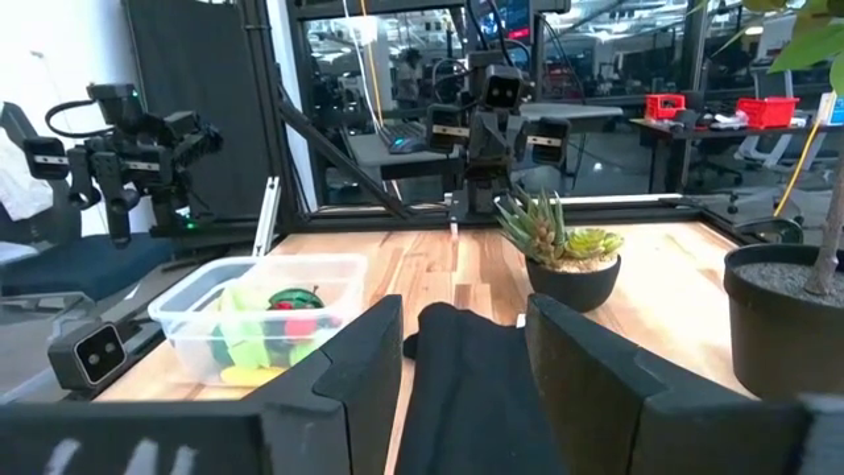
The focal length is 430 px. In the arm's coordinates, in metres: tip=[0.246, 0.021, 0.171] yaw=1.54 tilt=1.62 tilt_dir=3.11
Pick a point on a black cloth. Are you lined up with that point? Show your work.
Black cloth: at (479, 433)
Spot straight below the gripper: below the image
Error right in the image: about 0.016 m
Error up in the image: about 0.147 m
Image right, in the arm's axes = (cos(yaw), sin(yaw)) = (cos(1.54), sin(1.54)) = (0.031, 1.000)
Image up, in the arm's axes = (-sin(yaw), cos(yaw)) = (-1.000, 0.031)
Move = error right * image right + error up * image up = 0.016 * (0.031, 1.000) + 0.147 * (-1.000, 0.031) = (-0.147, 0.021) m
New position = tip + move = (0.246, 0.021) + (-0.147, 0.021) = (0.099, 0.042) m
Length of the move = sqrt((-0.147)^2 + 0.021^2) = 0.148 m
Lined up (within 0.02 m)? 0.148 >= 0.02, so no
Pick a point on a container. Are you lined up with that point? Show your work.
Container: at (282, 334)
Spot straight below the gripper: below the image
Error right in the image: about -0.137 m
Error up in the image: about 0.209 m
Image right, in the arm's axes = (cos(yaw), sin(yaw)) = (cos(1.54), sin(1.54)) = (0.031, 1.000)
Image up, in the arm's axes = (-sin(yaw), cos(yaw)) = (-1.000, 0.031)
Move = error right * image right + error up * image up = -0.137 * (0.031, 1.000) + 0.209 * (-1.000, 0.031) = (-0.213, -0.131) m
New position = tip + move = (0.246, 0.021) + (-0.213, -0.131) = (0.033, -0.110) m
Length of the move = sqrt((-0.213)^2 + (-0.131)^2) = 0.250 m
Lined up (within 0.02 m)? 0.250 >= 0.02, so no
